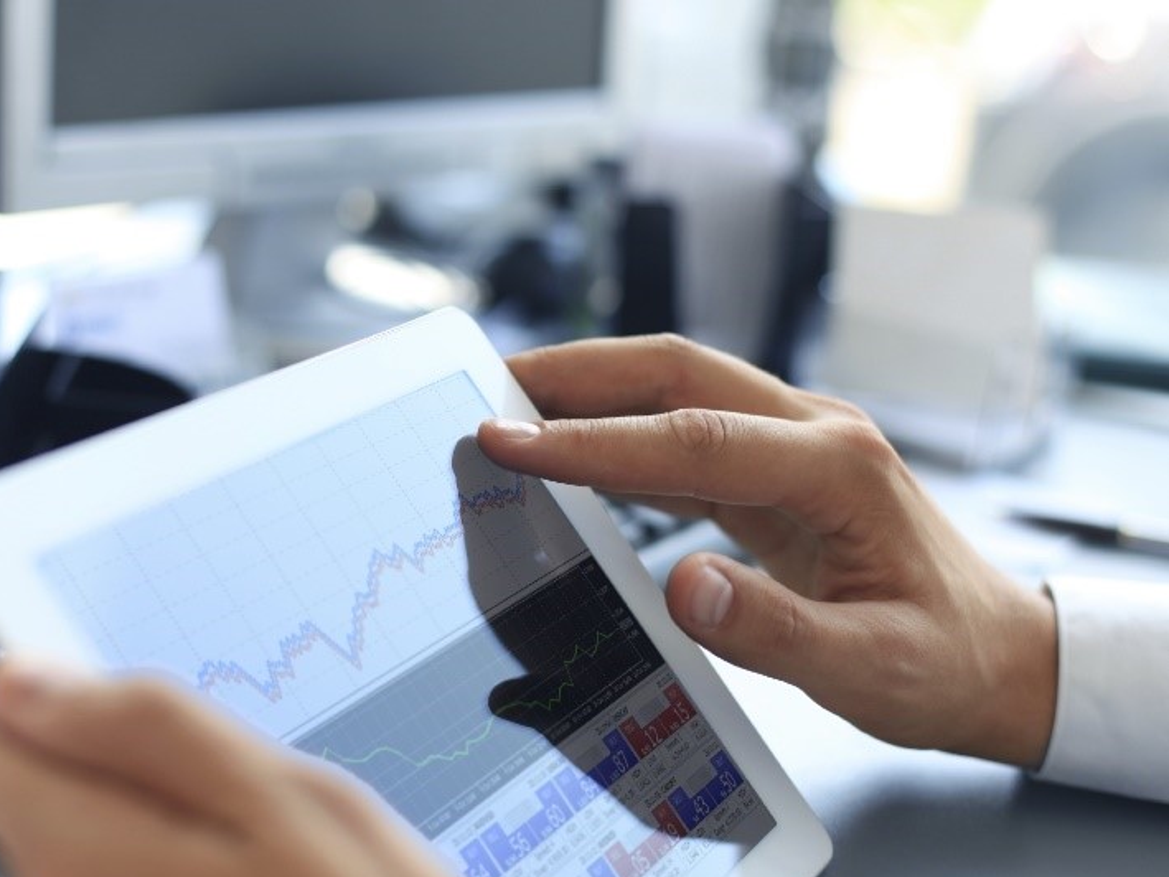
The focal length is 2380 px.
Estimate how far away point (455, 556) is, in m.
0.706
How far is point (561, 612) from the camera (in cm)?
73.1
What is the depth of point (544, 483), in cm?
75.3
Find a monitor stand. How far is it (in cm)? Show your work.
Position in the image: (322, 282)
Opposite edges: (226, 272), (474, 289)
Span in pixels = √((474 - 226)² + (289 - 272)²) = 249 px
True span ≈ 13.5 cm
Distance = focal length · true span / span in pixels = 2380 · 13.5 / 249 = 129.0 cm
